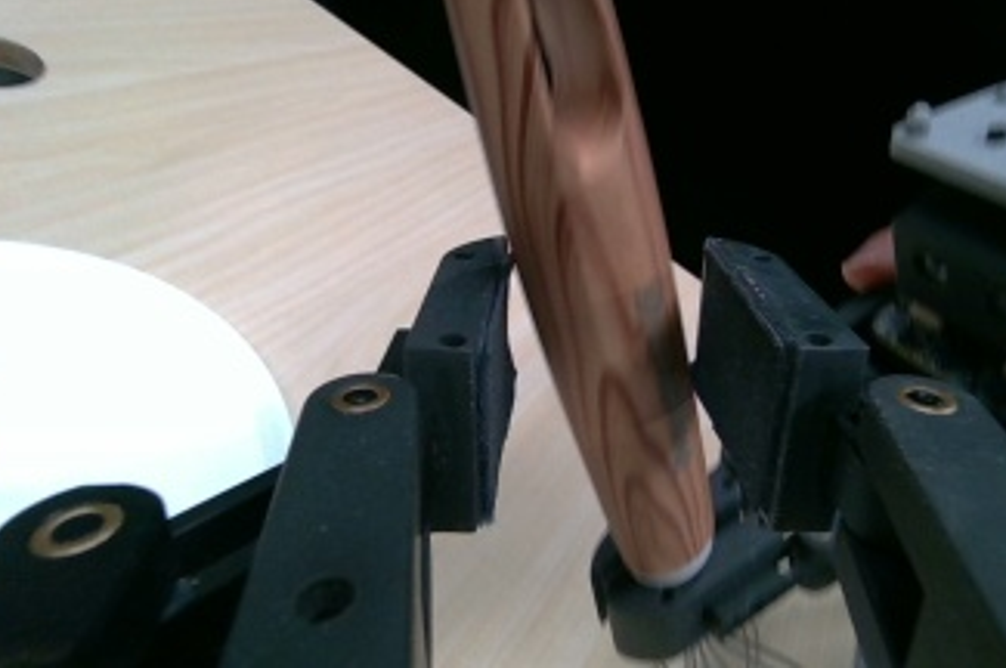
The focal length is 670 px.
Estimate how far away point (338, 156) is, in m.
0.411
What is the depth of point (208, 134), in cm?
37.4
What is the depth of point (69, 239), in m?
0.288
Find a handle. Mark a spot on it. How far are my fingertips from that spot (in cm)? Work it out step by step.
Where the fingertips would meet: at (620, 341), depth ≈ 11.4 cm
Handle: at (589, 205), depth ≈ 9.0 cm
Ahead = object depth − fingertip depth = 9.0 − 11.4 = -2.4 cm
Right of the fingertips ≈ -0.6 cm
Down from the fingertips ≈ -2.0 cm
Distance = √(ahead² + right² + down²) = √((-2.4)² + (-0.6)² + (-2.0)²) = 3.2 cm
